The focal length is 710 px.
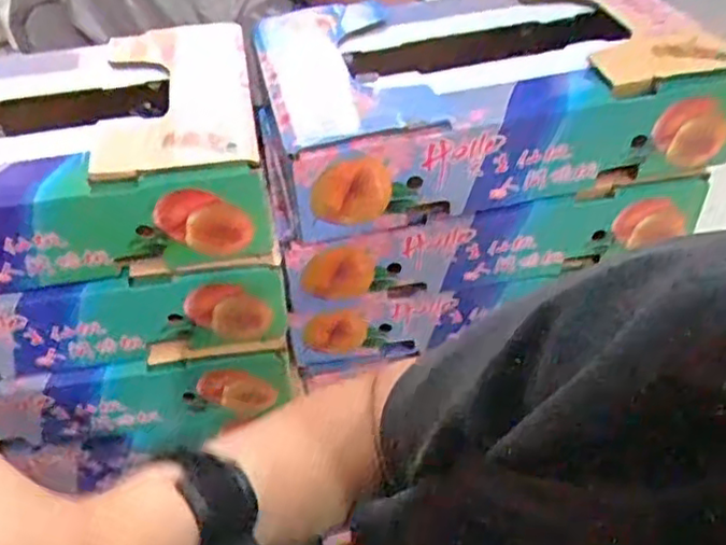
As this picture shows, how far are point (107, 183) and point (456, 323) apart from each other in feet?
1.279

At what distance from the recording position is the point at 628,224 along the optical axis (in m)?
0.691

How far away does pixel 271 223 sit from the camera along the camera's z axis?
60.5 cm

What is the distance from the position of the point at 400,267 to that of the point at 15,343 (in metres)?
0.358

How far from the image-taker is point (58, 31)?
1069 mm

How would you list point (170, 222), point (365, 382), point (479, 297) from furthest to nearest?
point (479, 297)
point (170, 222)
point (365, 382)

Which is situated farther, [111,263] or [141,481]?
[111,263]

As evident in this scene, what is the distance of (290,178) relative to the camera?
1.864ft

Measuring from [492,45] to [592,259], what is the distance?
0.252m

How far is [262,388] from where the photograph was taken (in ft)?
2.364

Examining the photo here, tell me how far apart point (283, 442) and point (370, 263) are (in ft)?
1.024

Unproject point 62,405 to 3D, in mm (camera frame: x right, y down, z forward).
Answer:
(-294, 130, 685)

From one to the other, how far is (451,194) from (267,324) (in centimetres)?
21.5

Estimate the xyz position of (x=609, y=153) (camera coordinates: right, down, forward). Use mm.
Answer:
(217, -104, 638)

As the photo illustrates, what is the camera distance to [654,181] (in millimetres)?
668

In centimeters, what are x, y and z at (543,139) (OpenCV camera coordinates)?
(15.2, -11.1, 60.8)

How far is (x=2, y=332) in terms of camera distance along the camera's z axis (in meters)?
0.619

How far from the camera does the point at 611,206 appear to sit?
677mm

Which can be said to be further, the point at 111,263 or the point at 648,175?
the point at 648,175

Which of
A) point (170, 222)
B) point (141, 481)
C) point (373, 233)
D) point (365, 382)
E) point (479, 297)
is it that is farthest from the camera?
point (479, 297)

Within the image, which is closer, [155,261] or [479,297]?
[155,261]

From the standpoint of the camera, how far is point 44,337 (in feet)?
2.073

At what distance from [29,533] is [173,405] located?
43.9cm
